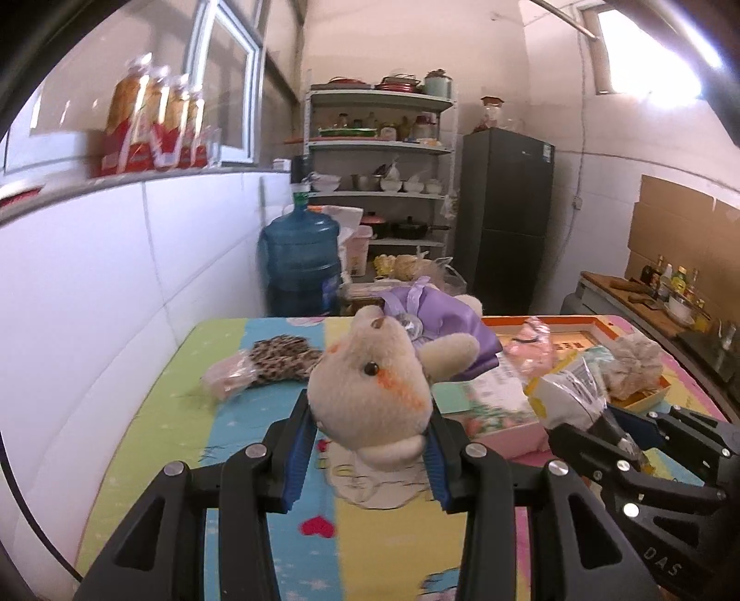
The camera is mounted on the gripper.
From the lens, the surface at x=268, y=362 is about 32.0 cm away.
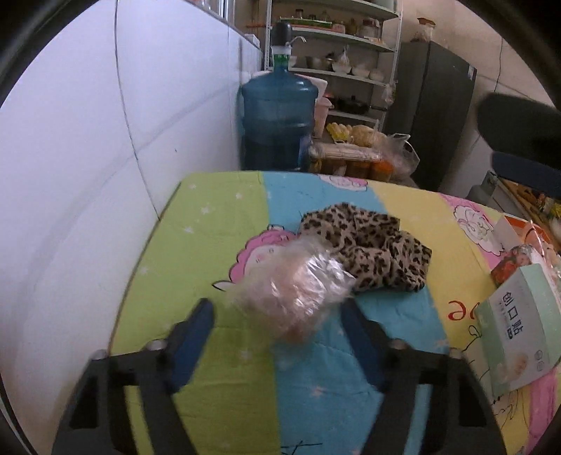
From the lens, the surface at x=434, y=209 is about 22.7 cm away.
